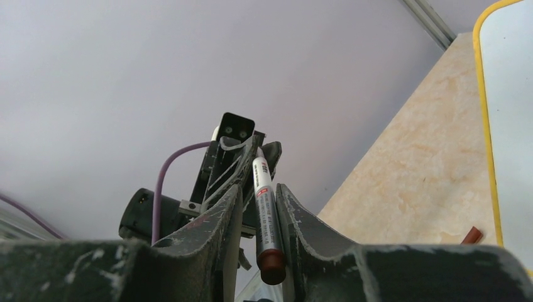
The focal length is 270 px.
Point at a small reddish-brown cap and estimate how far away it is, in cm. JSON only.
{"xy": [271, 258], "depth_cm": 9.7}
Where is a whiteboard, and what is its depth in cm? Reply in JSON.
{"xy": [504, 26], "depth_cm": 23.4}
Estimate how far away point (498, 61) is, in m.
0.246
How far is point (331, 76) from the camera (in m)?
0.696
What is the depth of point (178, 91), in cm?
64.0
